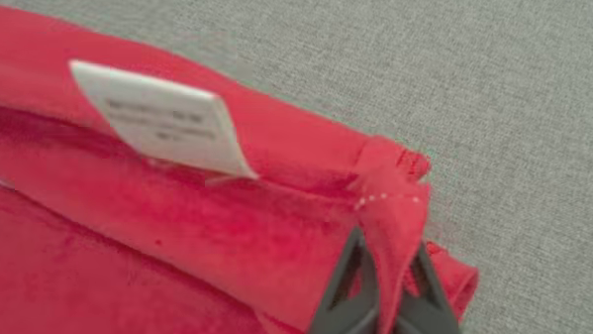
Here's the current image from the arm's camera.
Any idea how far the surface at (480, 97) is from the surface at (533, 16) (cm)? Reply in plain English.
The vector from the surface at (480, 97) to the surface at (533, 16) has a length of 6.6 centimetres.
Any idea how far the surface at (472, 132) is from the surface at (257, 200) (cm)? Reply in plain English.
The vector from the surface at (472, 132) to the surface at (257, 200) has a length of 9.3 centimetres.
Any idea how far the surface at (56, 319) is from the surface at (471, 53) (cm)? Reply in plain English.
The vector from the surface at (56, 319) to the surface at (471, 53) has a length of 19.8 centimetres.
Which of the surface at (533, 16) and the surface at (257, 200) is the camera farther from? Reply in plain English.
Between the surface at (257, 200) and the surface at (533, 16), the one that lies farther from the camera is the surface at (533, 16).
